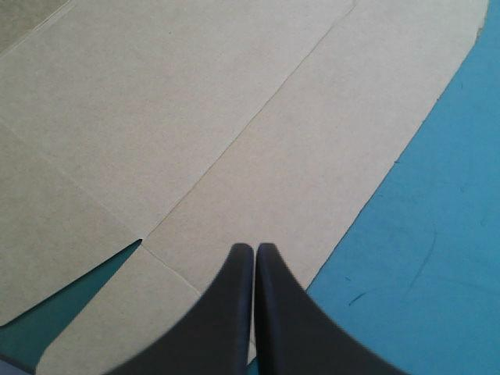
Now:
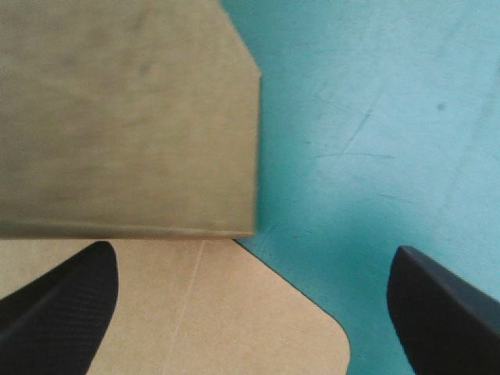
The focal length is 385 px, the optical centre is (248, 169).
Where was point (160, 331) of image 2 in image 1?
[219, 124]
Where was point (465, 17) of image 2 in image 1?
out of view
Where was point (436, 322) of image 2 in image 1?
on the gripper
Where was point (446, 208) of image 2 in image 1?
[426, 33]
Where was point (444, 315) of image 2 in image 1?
on the gripper
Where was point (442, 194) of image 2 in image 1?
[422, 25]
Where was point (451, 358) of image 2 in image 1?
on the gripper
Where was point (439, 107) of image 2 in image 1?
out of view
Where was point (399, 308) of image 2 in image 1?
on the gripper
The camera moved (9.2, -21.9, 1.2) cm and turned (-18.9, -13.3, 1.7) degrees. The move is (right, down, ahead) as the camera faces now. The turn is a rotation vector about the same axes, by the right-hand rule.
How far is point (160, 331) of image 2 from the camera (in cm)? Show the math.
In image 1: (219, 124)
Lens distortion: small
Without the rotation = (219, 124) rotated by (18.9, 13.3, -1.7) degrees = (308, -17)
Disparity in y = -17 - 331 = -348 px
Pixels from centre = -17 - 169 = -186 px
Depth = (focal length × move down - pixels from centre × move ahead) / disparity = (385 × (-21.9) - (-186) × 1.2) / (-348) = (-8431.5 - (-223.2)) / (-348) = -8208.3 / (-348) = 23.6 cm
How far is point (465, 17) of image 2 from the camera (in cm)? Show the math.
In image 1: out of view, so can't triangulate
Depth ≈ 20.8 cm
